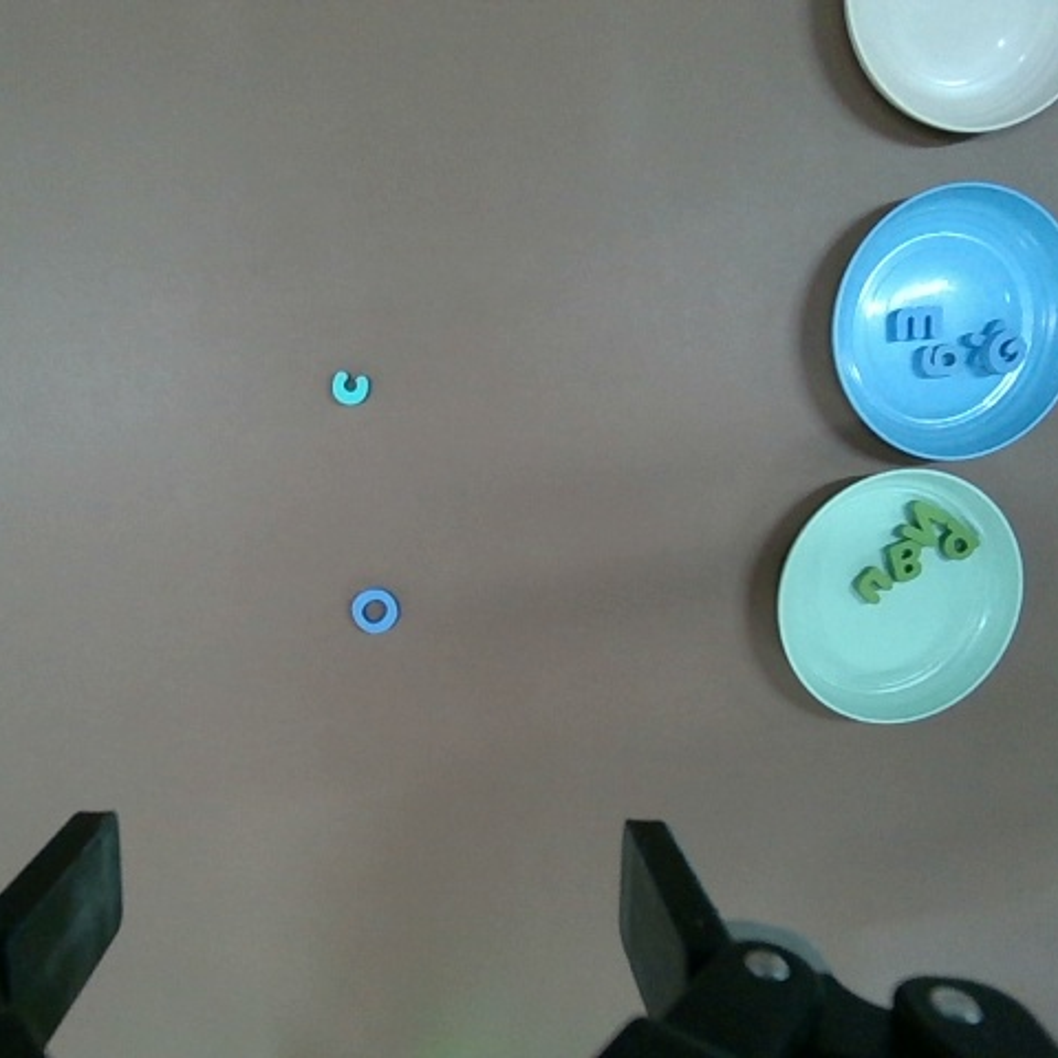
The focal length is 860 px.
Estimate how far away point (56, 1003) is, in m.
0.13
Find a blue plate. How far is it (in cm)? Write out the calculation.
Pixel: (951, 243)
Edges: (959, 184), (959, 459)
Size in pixels = 459 - 184 = 275 px
Actual size ≈ 19.9 cm
Depth = focal length * actual size / size in pixels = 860 * 19.9 / 275 = 62.2 cm
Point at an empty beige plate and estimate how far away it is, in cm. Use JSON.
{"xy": [959, 56], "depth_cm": 61.0}
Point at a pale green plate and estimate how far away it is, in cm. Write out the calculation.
Pixel: (882, 664)
Edges: (900, 470), (900, 721)
Size in pixels = 721 - 470 = 251 px
Actual size ≈ 19.7 cm
Depth = focal length * actual size / size in pixels = 860 * 19.7 / 251 = 67.5 cm
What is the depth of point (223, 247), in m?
0.58
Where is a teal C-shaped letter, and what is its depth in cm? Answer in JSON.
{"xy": [353, 389], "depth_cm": 60.6}
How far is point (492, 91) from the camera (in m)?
0.59
